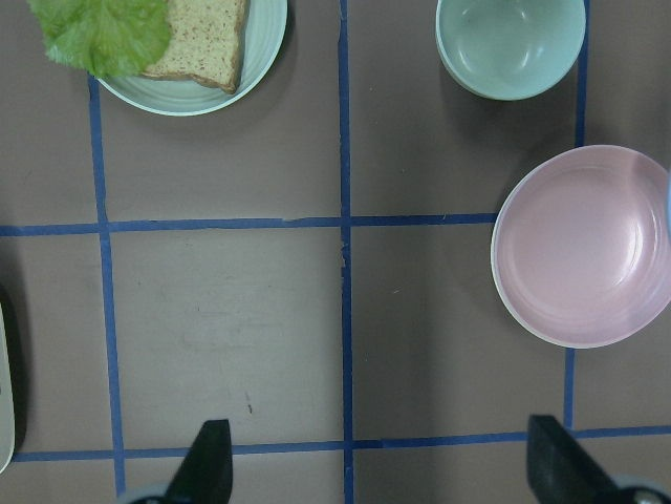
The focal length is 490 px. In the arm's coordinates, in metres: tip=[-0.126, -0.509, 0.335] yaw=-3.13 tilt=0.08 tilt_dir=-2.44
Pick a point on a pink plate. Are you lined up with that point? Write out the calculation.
Pink plate: at (581, 251)
Going straight down, the gripper lands at: (333, 288)
Offset right in the picture ≈ 0.258 m
Offset up in the picture ≈ 0.034 m
Picture right, in the arm's axes = (cos(yaw), sin(yaw)) = (cos(-3.13), sin(-3.13)) = (-1.000, -0.012)
Picture up, in the arm's axes = (-sin(yaw), cos(yaw)) = (0.012, -1.000)
Move = offset right × picture right + offset up × picture up = 0.258 × (-1.000, -0.012) + 0.034 × (0.012, -1.000) = (-0.258, -0.037) m
New position = tip + move = (-0.126, -0.509) + (-0.258, -0.037) = (-0.384, -0.546) m
Distance to move = √((-0.258)² + (-0.037)²) = 0.261 m
Lined up (within 0.02 m)? 0.261 ≥ 0.02, so no
